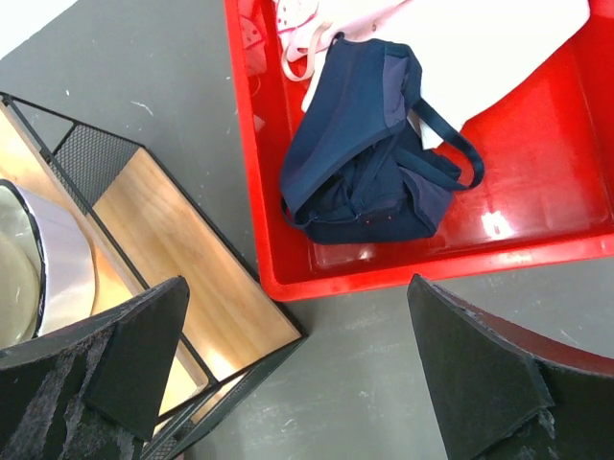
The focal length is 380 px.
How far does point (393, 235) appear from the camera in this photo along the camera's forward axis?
0.323 metres

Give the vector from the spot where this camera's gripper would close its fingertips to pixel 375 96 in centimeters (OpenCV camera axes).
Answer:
(4.8, -10.9, 9.4)

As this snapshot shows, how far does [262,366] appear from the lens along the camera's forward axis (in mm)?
288

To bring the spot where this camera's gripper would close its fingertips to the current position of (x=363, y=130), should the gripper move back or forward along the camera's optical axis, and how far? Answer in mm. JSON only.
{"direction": "forward", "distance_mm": 97}

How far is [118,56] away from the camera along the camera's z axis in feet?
1.575

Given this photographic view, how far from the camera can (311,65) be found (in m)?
0.348

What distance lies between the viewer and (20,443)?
0.063 metres

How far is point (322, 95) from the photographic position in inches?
12.70

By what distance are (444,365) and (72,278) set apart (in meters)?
0.207

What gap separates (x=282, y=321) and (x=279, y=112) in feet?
0.666

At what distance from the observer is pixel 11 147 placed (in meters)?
0.279

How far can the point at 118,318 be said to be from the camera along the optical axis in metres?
0.096

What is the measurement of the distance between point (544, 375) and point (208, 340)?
360mm

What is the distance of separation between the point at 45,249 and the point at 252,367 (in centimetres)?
14.4

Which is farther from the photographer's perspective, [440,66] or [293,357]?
[293,357]

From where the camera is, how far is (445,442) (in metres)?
0.113

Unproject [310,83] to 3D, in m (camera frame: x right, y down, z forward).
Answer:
(0.003, -0.142, 0.355)

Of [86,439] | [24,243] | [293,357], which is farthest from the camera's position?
[293,357]

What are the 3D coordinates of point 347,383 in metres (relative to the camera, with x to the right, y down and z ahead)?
(0.038, 0.141, 0.350)

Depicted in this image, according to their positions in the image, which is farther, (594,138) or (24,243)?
(594,138)

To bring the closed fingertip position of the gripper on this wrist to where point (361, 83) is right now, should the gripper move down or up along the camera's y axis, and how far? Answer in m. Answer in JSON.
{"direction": "up", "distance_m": 0.122}

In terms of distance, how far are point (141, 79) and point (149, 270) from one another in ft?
0.789

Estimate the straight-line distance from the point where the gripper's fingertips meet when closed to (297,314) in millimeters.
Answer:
229

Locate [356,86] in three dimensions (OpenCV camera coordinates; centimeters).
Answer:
(3.4, -10.1, 25.8)

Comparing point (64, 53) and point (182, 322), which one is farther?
point (64, 53)

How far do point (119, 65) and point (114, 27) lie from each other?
5.7cm

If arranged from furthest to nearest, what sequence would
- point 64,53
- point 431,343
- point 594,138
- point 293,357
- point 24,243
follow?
point 64,53, point 293,357, point 594,138, point 24,243, point 431,343
